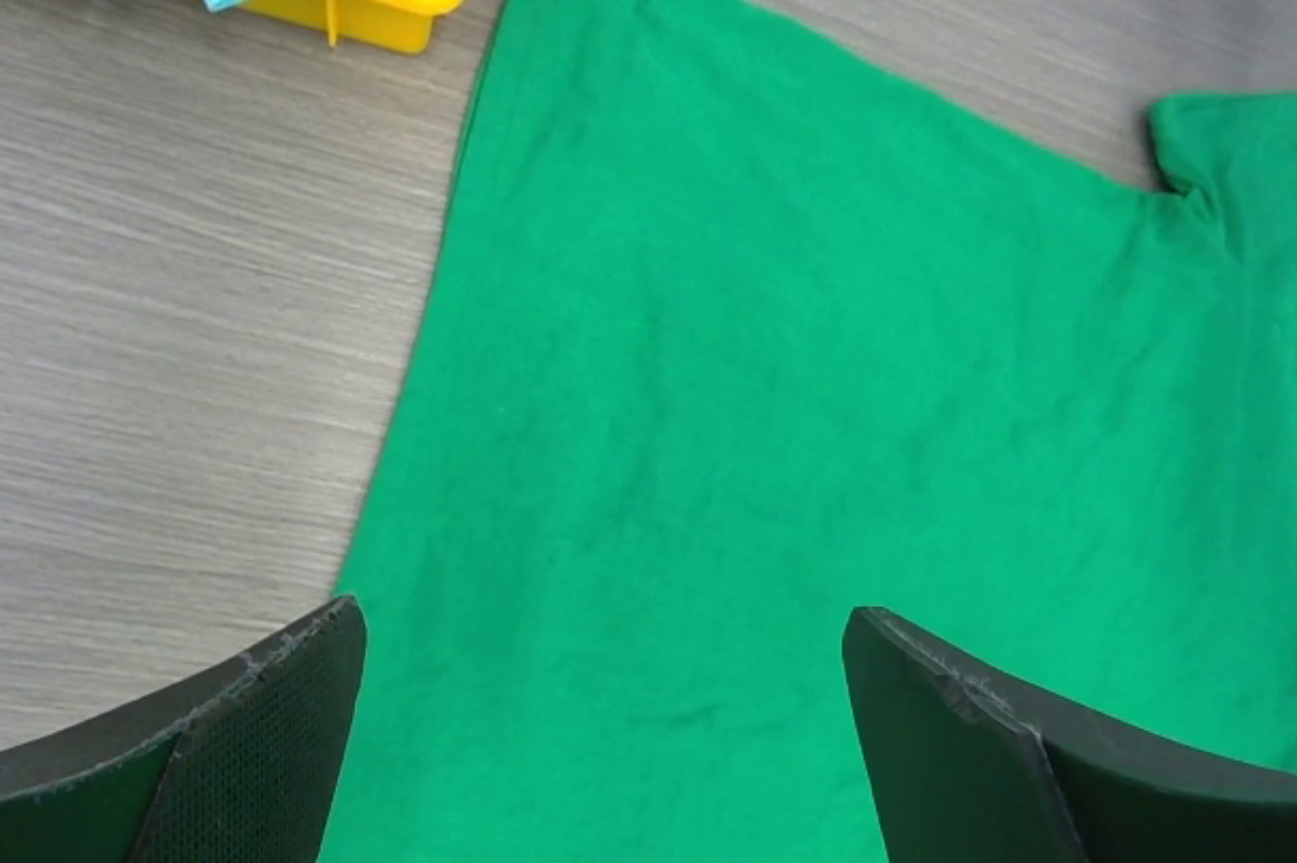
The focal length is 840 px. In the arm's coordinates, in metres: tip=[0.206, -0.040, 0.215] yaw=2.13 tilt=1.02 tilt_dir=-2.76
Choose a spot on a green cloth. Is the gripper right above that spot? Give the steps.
Green cloth: at (791, 347)
Where the gripper would land: (479, 620)
Error right in the picture ≈ 0.143 m
Error up in the picture ≈ 0.128 m
Picture right, in the arm's axes = (cos(yaw), sin(yaw)) = (cos(2.13), sin(2.13)) = (-0.531, 0.848)
Picture up, in the arm's axes = (-sin(yaw), cos(yaw)) = (-0.848, -0.531)
Move = error right × picture right + error up × picture up = 0.143 × (-0.531, 0.848) + 0.128 × (-0.848, -0.531) = (-0.184, 0.053) m
Target = tip + move = (0.206, -0.040) + (-0.184, 0.053) = (0.022, 0.013) m
Length of the move = √((-0.184)² + 0.053²) = 0.191 m
Lined up (within 0.02 m)? 0.191 ≥ 0.02, so no
